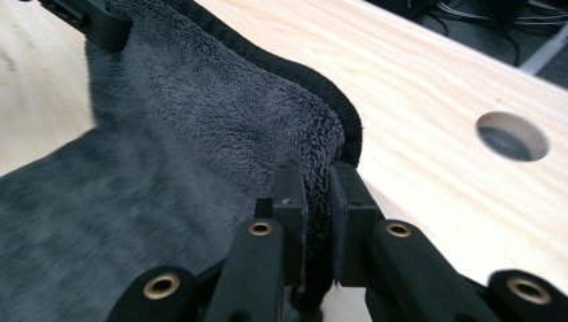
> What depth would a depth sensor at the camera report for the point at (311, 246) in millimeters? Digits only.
94
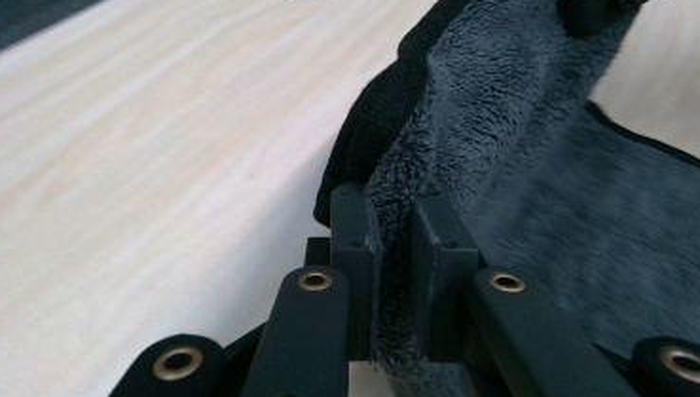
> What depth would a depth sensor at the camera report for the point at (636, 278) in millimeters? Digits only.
186
